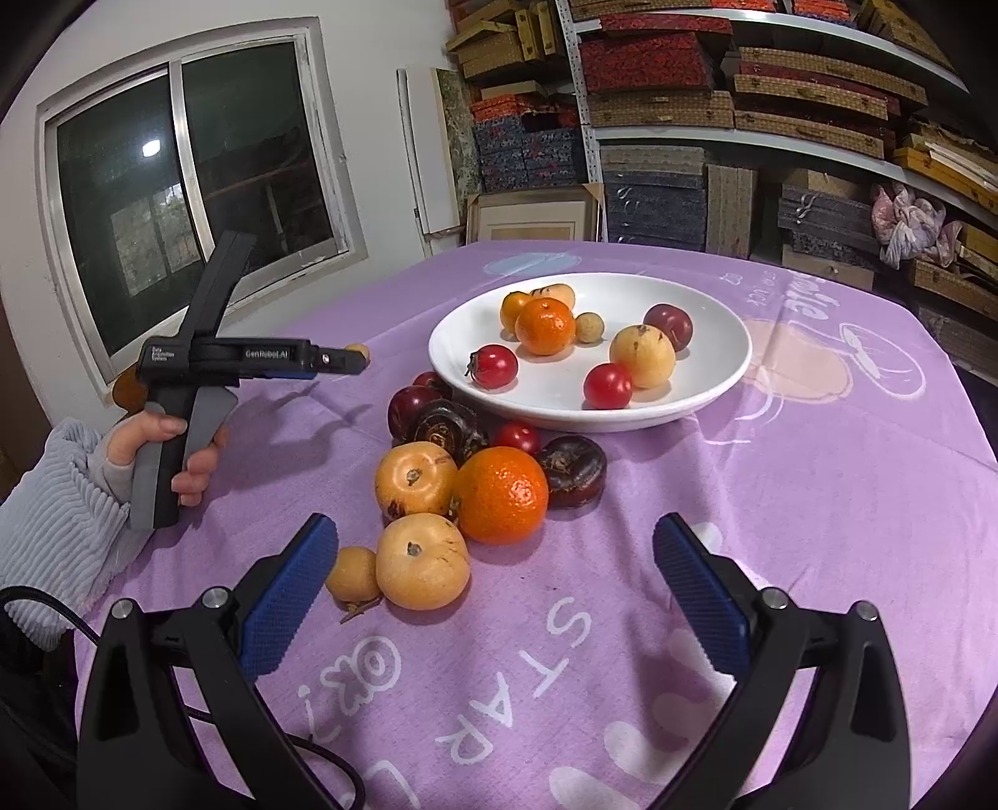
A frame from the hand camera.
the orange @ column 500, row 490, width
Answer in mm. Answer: It's about 42 mm across.
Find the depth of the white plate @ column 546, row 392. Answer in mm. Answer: Roughly 271 mm from the viewpoint.
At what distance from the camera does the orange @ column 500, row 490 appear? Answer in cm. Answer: I'd say 16 cm.
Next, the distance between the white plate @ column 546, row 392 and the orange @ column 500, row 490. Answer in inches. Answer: Around 5 in.
